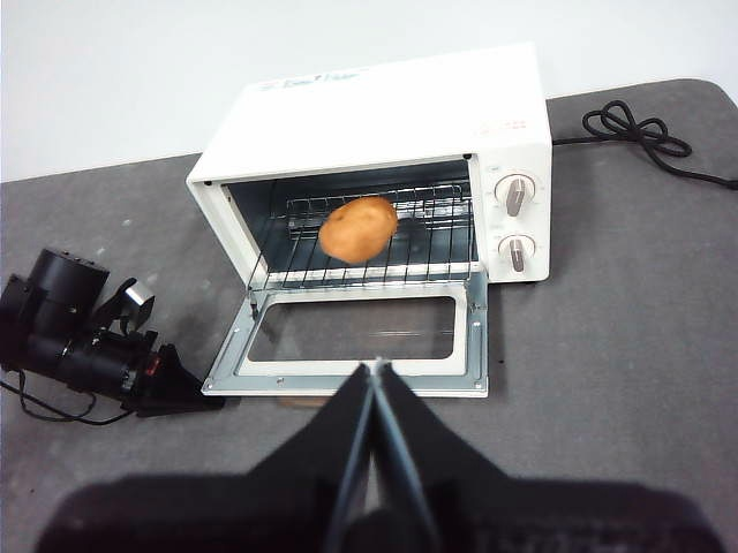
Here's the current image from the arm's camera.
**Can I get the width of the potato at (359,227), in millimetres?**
About 62 millimetres.

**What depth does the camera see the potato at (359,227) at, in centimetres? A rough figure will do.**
About 53 centimetres.

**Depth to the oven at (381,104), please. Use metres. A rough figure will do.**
About 0.55 metres.

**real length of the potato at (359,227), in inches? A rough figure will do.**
About 3 inches.

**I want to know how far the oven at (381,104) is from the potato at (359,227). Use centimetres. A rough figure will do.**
About 14 centimetres.

